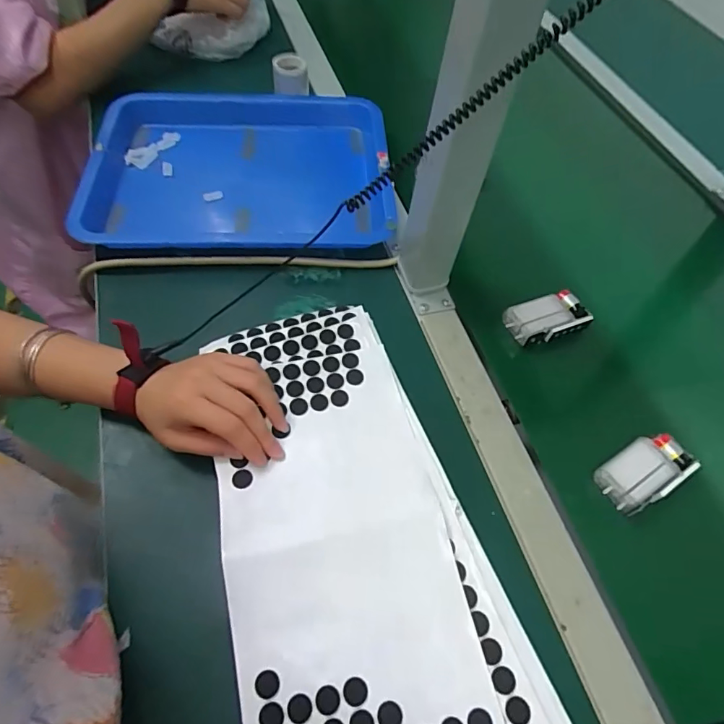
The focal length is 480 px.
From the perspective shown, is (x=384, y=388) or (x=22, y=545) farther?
(x=384, y=388)

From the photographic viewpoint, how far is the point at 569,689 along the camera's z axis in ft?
1.036

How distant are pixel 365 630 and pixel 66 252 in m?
0.824

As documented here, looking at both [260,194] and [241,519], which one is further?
[260,194]

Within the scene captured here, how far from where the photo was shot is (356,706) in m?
0.288

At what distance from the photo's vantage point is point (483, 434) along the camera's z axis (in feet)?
1.368

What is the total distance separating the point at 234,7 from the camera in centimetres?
68.6

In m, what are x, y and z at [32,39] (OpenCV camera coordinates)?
(-0.379, -0.371, 0.555)

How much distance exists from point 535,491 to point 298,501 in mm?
193

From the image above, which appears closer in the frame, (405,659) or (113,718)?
(113,718)

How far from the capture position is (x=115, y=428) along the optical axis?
40.1cm

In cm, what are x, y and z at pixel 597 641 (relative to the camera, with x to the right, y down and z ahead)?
(16.4, 19.5, 33.7)

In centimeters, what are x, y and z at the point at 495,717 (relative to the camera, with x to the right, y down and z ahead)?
(8.0, 21.4, 29.0)

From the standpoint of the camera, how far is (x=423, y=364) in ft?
1.474

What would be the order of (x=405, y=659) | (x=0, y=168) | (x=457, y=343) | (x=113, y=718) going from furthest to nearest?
(x=0, y=168) → (x=457, y=343) → (x=405, y=659) → (x=113, y=718)

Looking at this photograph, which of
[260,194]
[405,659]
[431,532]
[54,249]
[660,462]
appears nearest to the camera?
[405,659]

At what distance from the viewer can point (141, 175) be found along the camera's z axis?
22.26 inches

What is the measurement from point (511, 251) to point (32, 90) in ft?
2.322

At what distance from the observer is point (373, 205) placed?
490 millimetres

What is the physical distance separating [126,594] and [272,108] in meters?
0.560

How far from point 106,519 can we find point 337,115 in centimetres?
53.2

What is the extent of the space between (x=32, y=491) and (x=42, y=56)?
1.759 feet

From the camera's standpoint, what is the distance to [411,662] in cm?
29.9
